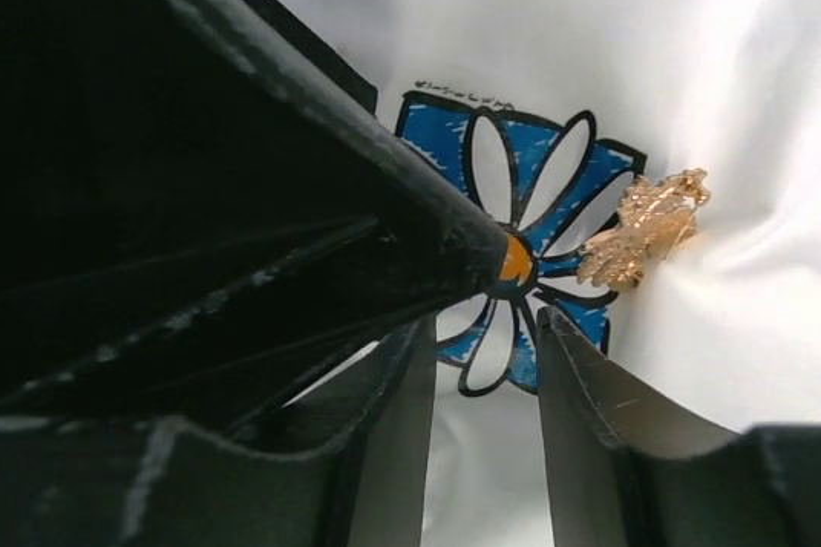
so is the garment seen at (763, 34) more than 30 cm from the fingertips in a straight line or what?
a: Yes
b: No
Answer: b
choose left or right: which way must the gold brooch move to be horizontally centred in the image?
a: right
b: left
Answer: b
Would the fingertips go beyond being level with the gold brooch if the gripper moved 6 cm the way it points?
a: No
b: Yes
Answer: b
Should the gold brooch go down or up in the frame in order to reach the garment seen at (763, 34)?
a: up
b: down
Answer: a
